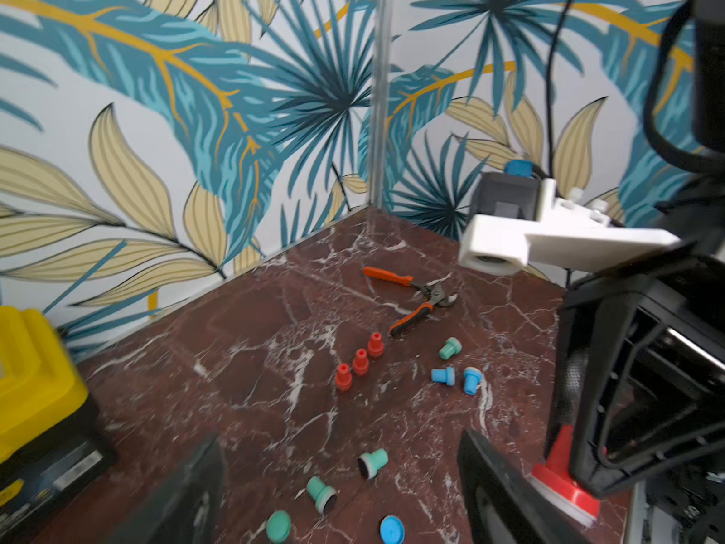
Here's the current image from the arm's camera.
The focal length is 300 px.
From the tips of the fingers, how far forward along the approach axis is the green cap at [280, 520]? Roughly is fine. Answer: 0.13 metres
If the end effector travels 0.1 metres straight along where it's pointed, does it stop short of the blue cap at [389, 524]? True or false? Answer: True
Shift needed to aim at the green cap at [280, 520], excluding any forward motion? Roughly is fine. Answer: 0.07 metres left, 0.31 metres down
gripper has to go right for the blue cap at [389, 524]? True or false? Answer: True
If I want the jaws centered on the blue cap at [389, 524] vertically in the wrist view, how far up or down do I go? Roughly is fine. Answer: 0.31 metres down
